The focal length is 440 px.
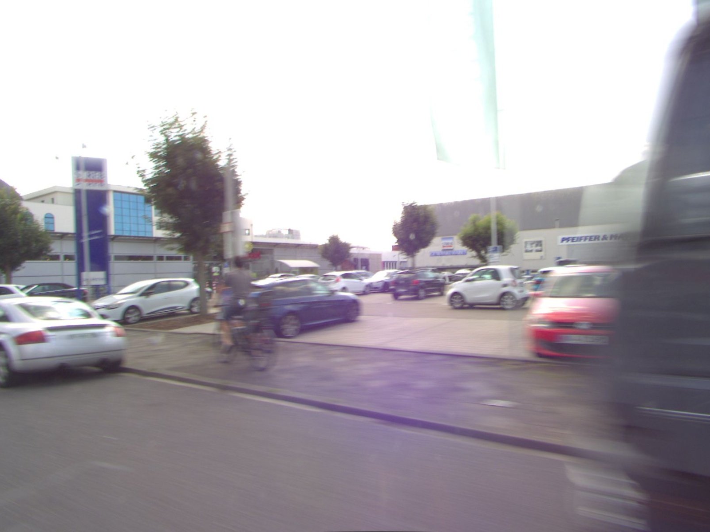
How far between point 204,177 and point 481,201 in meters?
55.6

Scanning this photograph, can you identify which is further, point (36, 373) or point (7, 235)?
point (7, 235)

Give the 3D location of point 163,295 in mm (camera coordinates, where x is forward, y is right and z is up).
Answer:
(16528, -7081, -1077)

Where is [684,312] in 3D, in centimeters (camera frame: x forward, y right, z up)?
(149, 117, -16)

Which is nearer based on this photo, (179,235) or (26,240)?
(179,235)

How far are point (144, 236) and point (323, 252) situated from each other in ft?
63.1

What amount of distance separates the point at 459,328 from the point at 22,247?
84.9ft

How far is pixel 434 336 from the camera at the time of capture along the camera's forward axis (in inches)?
386

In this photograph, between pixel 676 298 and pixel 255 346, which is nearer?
pixel 676 298

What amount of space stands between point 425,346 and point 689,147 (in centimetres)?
732

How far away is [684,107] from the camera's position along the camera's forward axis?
1.56 metres

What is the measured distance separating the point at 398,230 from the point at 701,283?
26772 mm

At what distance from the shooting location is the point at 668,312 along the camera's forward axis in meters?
1.52

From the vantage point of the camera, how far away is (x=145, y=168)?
15.7 m

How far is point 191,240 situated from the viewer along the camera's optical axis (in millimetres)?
15533

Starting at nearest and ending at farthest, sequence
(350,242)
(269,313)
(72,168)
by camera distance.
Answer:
(269,313) → (72,168) → (350,242)

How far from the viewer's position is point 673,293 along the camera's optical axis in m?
1.51

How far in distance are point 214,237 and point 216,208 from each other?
1123mm

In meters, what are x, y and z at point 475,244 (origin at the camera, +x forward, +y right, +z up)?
(41.21, 11.56, 1.92)

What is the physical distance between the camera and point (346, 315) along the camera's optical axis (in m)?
12.6

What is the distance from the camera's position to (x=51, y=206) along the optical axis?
63255 mm

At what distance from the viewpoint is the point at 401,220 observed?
2763cm

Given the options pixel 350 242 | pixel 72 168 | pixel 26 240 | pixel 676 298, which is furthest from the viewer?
pixel 350 242
